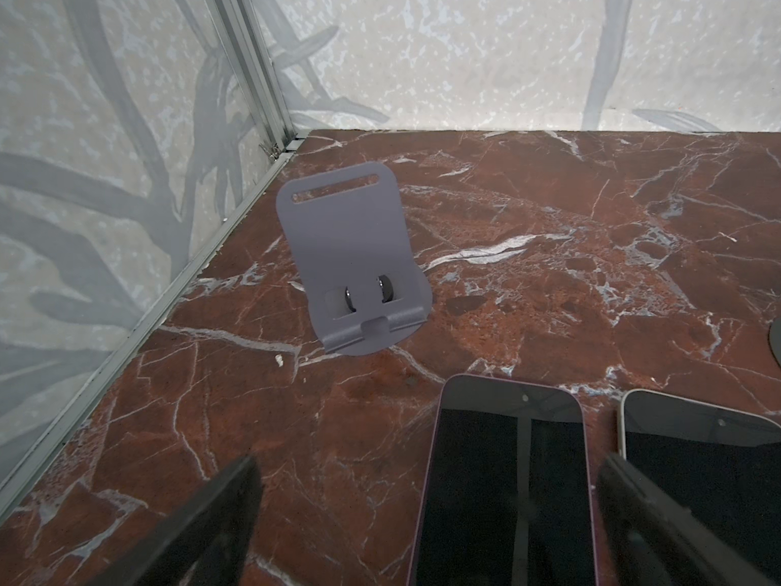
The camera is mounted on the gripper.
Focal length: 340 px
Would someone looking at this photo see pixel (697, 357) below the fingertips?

No.

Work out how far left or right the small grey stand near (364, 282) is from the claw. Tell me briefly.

That's 3.2 centimeters left.

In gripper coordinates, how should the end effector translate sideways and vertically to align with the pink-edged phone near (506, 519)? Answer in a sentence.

It's 3.4 centimeters right and 6.2 centimeters down in the gripper's frame.

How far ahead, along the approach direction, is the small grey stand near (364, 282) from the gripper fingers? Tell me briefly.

10.3 centimeters.

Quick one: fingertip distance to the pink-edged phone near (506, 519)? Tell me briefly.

Something like 7.5 centimeters.

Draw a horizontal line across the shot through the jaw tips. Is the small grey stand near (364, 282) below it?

No.

